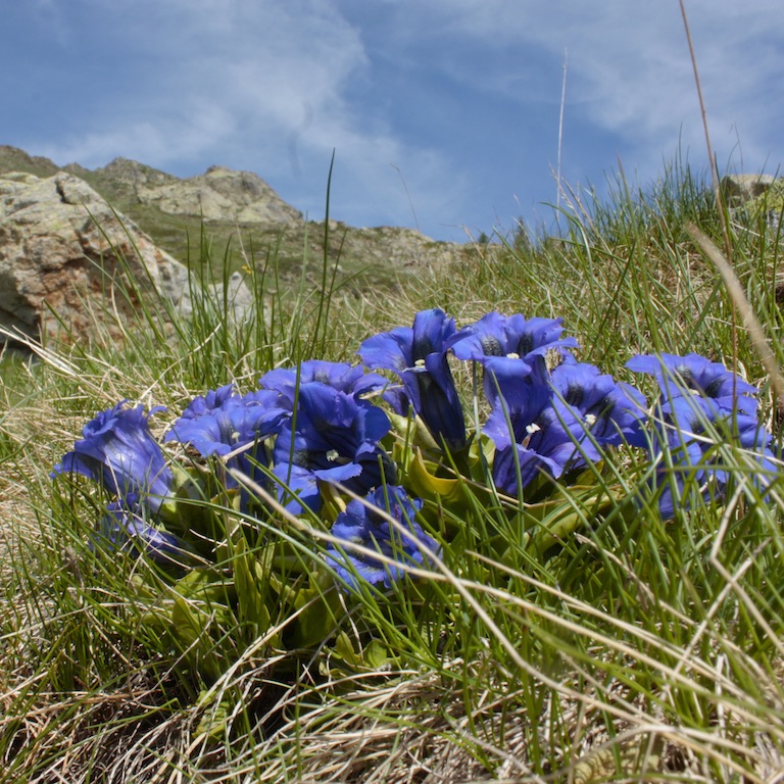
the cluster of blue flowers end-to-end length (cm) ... 24
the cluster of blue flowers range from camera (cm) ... 42
